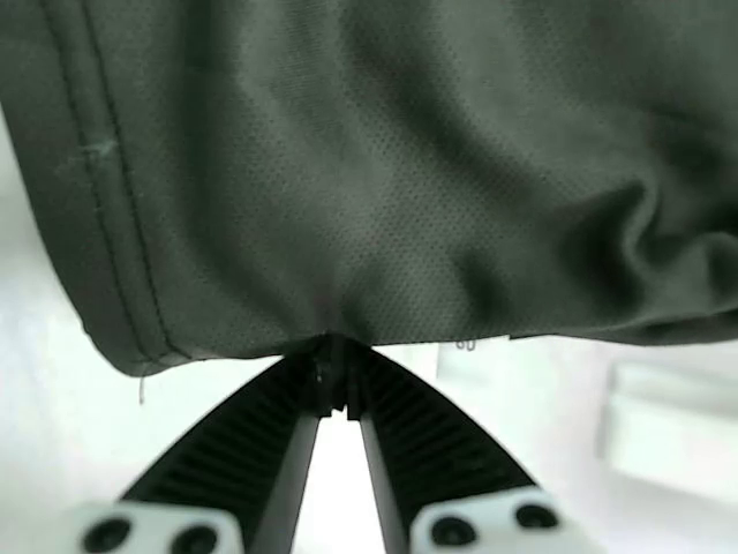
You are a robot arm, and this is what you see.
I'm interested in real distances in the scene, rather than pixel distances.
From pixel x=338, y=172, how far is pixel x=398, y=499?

Roughly 0.064 metres.

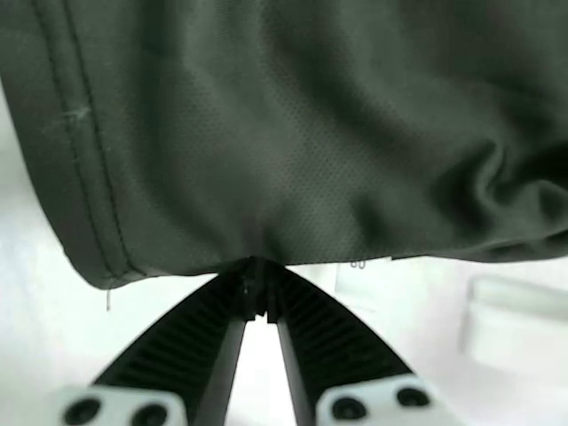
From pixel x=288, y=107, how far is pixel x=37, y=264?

Roughly 0.105 metres.

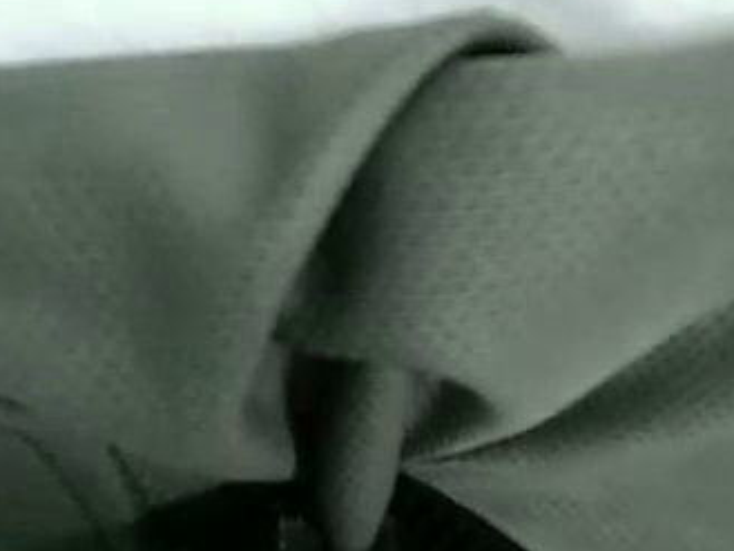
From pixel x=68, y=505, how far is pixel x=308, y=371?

Roughly 0.031 metres.

